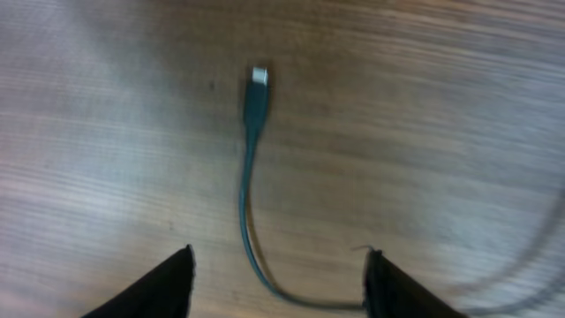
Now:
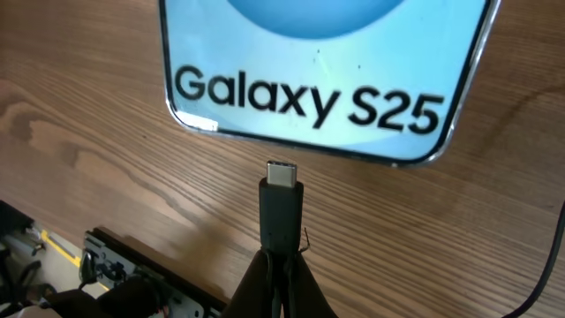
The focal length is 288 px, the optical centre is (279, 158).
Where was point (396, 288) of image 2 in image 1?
out of view
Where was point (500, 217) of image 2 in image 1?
[563, 231]
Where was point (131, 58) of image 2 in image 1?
out of view
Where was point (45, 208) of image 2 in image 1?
out of view
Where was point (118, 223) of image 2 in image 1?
out of view
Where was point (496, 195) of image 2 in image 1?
[560, 200]
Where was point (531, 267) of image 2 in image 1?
out of view
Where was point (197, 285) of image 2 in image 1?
out of view
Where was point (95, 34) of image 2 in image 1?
out of view
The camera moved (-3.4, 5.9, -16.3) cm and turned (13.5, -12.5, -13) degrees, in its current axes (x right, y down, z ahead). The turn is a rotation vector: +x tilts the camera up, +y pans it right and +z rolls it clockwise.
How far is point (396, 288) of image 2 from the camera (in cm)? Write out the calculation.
Same point in image 1: out of view, so can't triangulate
Estimated depth ≈ 31.6 cm
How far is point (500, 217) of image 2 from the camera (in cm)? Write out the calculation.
Same point in image 1: (563, 231)
Lens distortion: small
Corrected for the turn = (563, 231) rotated by (-13.5, 12.5, 13) degrees = (741, 457)
Disparity in x = 741 − 500 = 241 px
Pixels from centre = 741 − 279 = 462 px
Depth = (focal length × move right − pixels from centre × move ahead) ÷ disparity = (288 × (-3.4) − 462 × (-16.3)) ÷ 241 = (-979.2 − (-7530.6)) ÷ 241 = 6551.4 ÷ 241 = 27.2 cm
